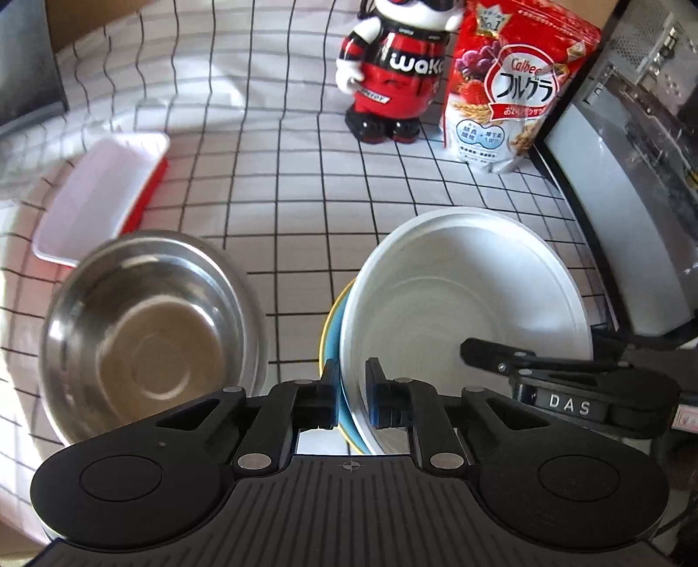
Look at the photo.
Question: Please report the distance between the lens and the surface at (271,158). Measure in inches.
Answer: The camera is 13 in from the surface at (271,158).

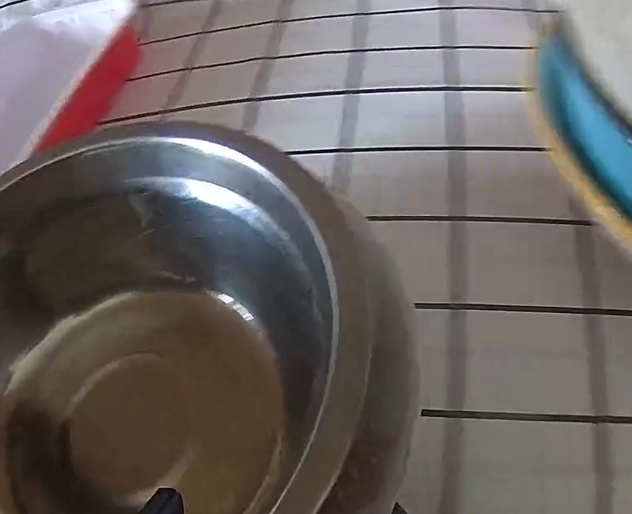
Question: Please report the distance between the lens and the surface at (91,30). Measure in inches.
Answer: The camera is 14 in from the surface at (91,30).

